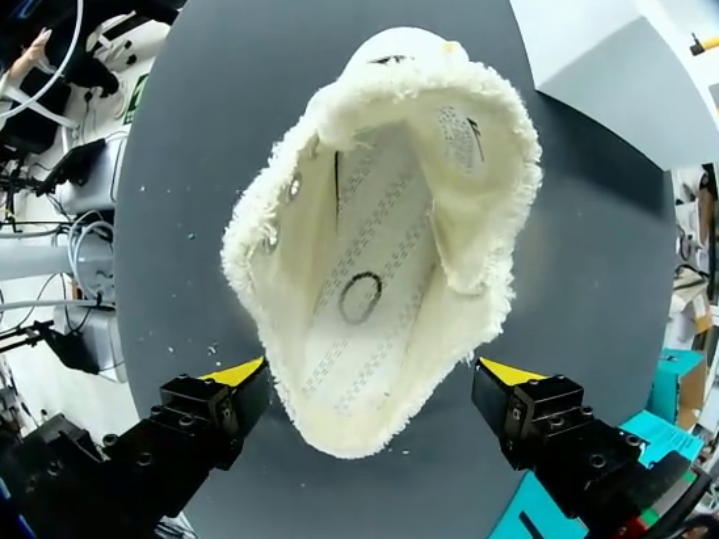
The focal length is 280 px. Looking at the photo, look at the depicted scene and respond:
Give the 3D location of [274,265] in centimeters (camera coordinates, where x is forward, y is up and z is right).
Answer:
(9.1, 0.1, -2.9)

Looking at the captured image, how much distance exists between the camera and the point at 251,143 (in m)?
0.163

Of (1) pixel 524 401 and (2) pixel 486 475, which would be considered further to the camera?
(2) pixel 486 475

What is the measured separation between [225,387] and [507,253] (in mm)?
99

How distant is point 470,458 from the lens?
0.192 meters

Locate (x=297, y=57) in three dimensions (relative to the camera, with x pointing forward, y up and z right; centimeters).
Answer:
(15.9, 15.9, -4.9)

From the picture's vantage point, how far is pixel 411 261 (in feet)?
0.541

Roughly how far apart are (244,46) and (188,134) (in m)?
0.087

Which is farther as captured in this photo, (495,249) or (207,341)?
(207,341)

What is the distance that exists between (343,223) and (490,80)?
0.400ft

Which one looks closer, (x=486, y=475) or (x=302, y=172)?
(x=302, y=172)

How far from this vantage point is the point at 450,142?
0.092 m

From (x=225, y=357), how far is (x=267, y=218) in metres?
0.145

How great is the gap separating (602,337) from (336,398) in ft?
0.872

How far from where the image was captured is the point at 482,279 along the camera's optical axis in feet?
0.258

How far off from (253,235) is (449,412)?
19.4 centimetres

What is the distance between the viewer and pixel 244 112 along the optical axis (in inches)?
6.34

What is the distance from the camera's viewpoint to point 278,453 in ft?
0.591

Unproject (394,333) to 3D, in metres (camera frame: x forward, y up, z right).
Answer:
(0.166, -0.040, 0.021)

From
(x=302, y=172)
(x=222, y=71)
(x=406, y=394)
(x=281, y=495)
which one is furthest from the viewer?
(x=281, y=495)

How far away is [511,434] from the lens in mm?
66

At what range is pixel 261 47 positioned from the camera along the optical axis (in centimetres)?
15.6

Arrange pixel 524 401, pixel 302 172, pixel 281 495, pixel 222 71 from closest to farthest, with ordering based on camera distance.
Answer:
pixel 524 401, pixel 302 172, pixel 222 71, pixel 281 495
